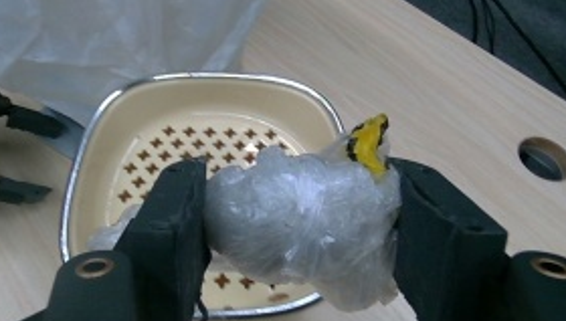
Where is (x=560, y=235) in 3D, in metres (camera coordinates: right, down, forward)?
(0.227, 0.061, 0.372)

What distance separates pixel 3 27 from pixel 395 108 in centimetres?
33.1

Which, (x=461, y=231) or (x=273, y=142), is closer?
(x=461, y=231)

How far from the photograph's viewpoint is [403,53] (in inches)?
18.83

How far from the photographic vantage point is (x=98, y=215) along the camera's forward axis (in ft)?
0.759

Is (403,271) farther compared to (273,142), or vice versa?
(273,142)

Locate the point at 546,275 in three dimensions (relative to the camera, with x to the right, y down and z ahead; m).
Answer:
(0.039, 0.017, 0.067)

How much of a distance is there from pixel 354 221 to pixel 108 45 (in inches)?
9.09

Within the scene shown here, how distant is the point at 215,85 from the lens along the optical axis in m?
0.259

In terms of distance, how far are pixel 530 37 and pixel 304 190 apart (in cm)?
165.4

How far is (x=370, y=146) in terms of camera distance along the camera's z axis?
0.326ft

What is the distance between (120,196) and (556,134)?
40.4 centimetres

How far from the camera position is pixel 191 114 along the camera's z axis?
26.6cm

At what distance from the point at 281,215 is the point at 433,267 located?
0.099ft

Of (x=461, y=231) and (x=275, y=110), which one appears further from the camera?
(x=275, y=110)

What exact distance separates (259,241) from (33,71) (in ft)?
0.794

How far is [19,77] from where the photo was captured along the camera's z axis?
0.874 feet

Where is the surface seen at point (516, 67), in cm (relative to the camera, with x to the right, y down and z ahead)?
(71.9, -28.7, 139.8)

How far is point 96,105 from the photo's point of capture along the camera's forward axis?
303 mm

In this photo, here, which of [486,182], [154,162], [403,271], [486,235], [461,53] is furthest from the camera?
[461,53]

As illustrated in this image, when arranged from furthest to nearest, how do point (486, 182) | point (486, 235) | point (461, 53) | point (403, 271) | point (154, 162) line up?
point (461, 53) → point (486, 182) → point (154, 162) → point (403, 271) → point (486, 235)

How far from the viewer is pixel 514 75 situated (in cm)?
47.4

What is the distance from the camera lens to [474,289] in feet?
0.246
